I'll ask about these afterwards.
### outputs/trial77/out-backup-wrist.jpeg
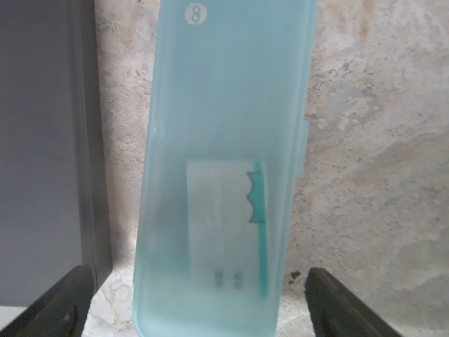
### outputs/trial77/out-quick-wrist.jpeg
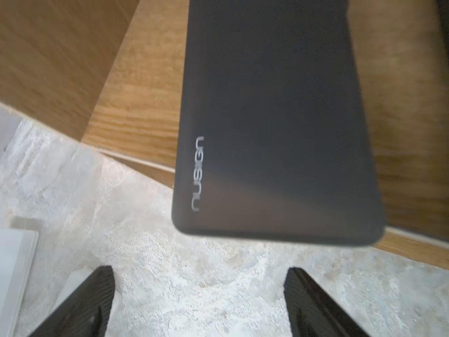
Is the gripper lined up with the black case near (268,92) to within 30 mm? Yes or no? No.
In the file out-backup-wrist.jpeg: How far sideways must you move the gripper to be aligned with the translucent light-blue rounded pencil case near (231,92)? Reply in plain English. Estimate: 15 mm to the right.
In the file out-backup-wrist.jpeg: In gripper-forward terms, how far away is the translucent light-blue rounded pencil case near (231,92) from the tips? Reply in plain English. Approx. 52 mm.
